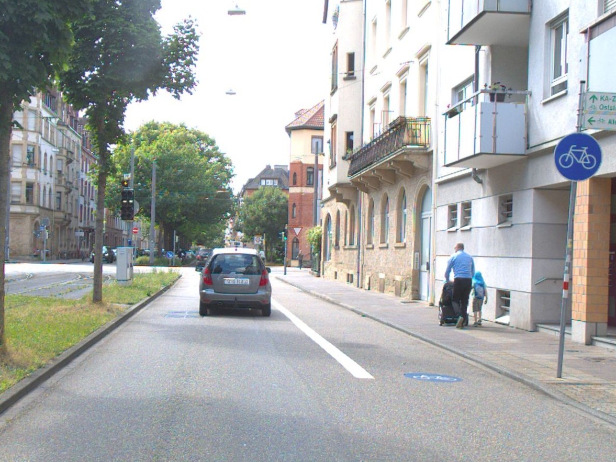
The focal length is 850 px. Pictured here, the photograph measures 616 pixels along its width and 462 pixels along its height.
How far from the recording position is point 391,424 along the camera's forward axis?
24.9ft

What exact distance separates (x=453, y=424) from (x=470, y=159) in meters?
12.1

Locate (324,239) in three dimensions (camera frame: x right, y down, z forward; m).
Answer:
(1.00, 0.48, 52.04)

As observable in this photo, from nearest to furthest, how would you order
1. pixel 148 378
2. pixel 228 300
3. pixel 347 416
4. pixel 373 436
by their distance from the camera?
pixel 373 436 < pixel 347 416 < pixel 148 378 < pixel 228 300

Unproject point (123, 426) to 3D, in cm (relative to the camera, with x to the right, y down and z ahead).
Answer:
(-158, 159, 713)

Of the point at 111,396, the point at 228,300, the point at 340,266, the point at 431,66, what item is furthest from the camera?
the point at 340,266

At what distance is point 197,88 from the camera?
19383mm

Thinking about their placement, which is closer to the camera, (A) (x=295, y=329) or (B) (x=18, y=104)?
(B) (x=18, y=104)

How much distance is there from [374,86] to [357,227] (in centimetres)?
682

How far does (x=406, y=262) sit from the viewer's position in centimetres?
2939

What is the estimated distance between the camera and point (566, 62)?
16.8 m

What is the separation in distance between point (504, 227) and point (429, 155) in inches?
286

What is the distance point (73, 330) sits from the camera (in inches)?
554

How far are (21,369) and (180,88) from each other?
10.8 metres

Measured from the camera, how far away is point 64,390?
29.0 ft

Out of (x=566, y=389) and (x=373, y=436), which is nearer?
(x=373, y=436)

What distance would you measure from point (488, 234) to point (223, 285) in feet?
21.3

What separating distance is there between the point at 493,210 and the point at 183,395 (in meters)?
13.1

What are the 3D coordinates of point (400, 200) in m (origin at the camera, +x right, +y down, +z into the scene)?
(3.33, -1.06, 31.04)

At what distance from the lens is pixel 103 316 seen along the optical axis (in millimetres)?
17066

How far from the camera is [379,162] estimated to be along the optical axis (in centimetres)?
3023

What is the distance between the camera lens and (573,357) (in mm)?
13115

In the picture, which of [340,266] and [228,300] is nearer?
[228,300]
